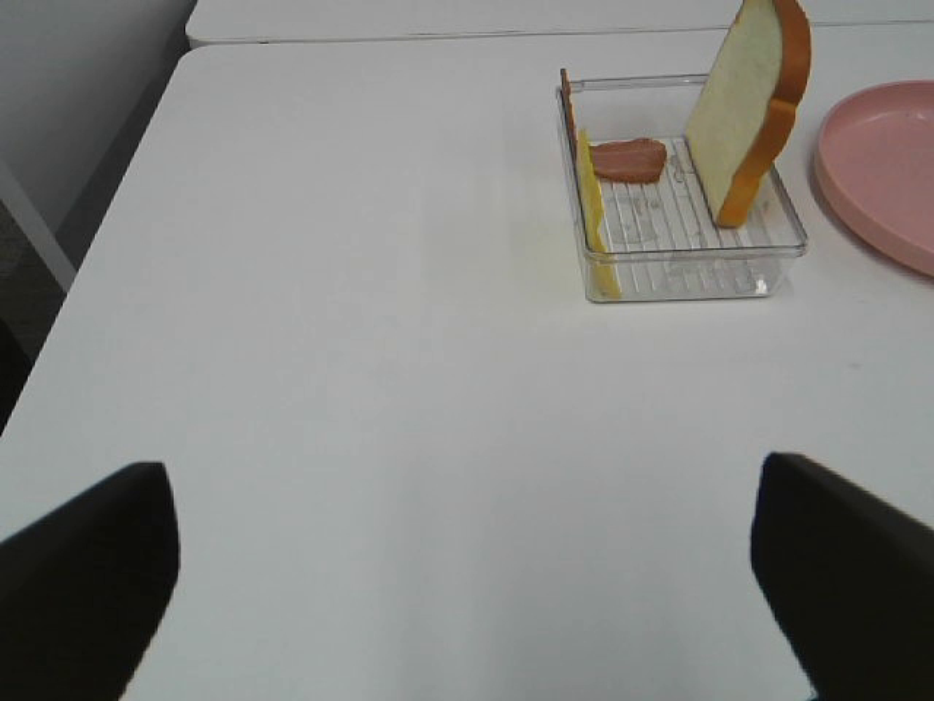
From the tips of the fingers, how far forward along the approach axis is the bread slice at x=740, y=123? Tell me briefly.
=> Something like 38.7 cm.
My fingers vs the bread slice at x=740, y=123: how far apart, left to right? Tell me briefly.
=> Just about 18.7 cm to the right.
